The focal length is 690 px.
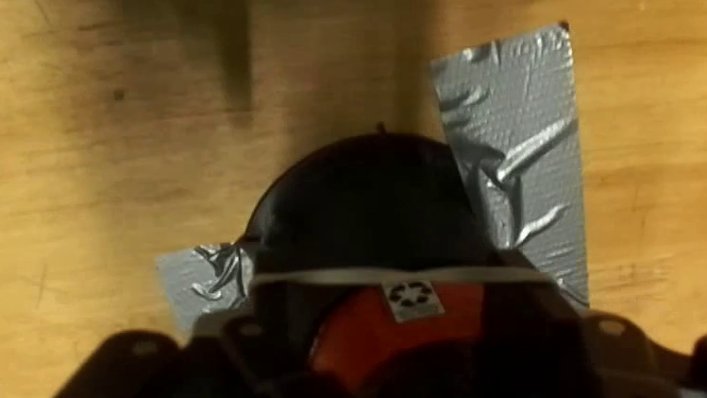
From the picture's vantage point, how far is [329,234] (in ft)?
0.71

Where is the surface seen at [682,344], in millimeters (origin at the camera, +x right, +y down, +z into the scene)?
(143, 64, 328)

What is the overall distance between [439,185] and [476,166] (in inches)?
1.03

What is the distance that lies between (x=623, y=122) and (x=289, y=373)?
0.666 ft

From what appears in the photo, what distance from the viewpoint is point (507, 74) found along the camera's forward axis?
0.819ft

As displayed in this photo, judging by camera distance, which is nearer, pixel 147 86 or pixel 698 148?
pixel 147 86

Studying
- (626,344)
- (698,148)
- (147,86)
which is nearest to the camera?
(626,344)

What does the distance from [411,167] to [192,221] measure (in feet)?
0.27

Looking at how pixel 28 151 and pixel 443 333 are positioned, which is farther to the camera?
pixel 28 151

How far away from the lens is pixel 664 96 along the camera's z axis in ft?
0.88

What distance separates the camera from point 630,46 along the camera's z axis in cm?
25.4

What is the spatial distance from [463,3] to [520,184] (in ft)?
0.24

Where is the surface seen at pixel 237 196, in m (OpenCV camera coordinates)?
(-0.043, -0.001, 0.254)

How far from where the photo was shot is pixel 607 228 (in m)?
0.29

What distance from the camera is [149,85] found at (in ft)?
0.75

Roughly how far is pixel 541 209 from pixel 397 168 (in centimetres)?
6.9

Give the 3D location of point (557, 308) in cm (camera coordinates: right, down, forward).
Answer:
(3.9, 2.1, 14.1)

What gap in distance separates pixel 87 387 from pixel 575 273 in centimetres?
23.4

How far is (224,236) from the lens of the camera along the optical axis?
261mm

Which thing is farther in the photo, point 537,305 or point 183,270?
point 183,270

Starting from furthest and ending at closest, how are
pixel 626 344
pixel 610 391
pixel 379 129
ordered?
pixel 379 129 > pixel 626 344 > pixel 610 391

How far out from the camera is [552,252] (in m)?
0.29

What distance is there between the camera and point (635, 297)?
310 mm
